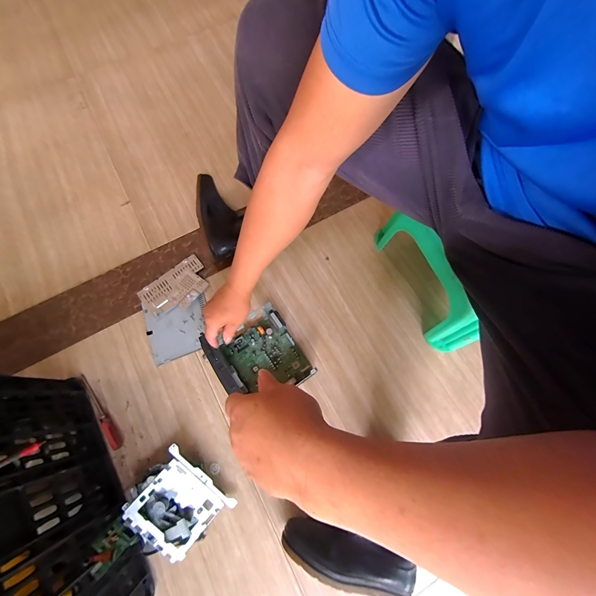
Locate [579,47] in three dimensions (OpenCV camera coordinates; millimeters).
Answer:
(174, -155, 170)

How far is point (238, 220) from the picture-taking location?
29.12 inches

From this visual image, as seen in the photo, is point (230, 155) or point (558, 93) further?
point (230, 155)

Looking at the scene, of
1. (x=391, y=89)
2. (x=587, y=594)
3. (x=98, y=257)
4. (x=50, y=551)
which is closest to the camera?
(x=587, y=594)

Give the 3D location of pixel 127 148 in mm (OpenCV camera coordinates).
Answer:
(-559, -491, 904)

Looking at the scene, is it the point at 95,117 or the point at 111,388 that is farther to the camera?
the point at 95,117

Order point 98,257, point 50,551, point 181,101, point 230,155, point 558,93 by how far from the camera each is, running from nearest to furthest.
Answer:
point 558,93
point 50,551
point 98,257
point 230,155
point 181,101

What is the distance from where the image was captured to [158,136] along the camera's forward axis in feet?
3.046

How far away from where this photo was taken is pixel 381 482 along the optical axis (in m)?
0.158

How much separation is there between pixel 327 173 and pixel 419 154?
0.126 m

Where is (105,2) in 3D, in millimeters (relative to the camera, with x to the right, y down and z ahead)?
(-778, -1193, 1112)

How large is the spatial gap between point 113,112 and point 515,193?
1214 millimetres

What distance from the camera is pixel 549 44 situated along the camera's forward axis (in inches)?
7.04

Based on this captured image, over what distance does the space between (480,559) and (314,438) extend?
9.8 cm

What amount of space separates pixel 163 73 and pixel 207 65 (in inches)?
6.37

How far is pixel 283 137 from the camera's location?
1.096 feet

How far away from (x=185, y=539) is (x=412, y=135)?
0.797 meters

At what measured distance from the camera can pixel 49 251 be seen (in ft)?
2.592

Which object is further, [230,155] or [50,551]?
[230,155]

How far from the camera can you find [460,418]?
61.2 cm

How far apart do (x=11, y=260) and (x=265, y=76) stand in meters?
0.907

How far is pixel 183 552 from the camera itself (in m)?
0.535

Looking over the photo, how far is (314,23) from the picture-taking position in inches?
12.13
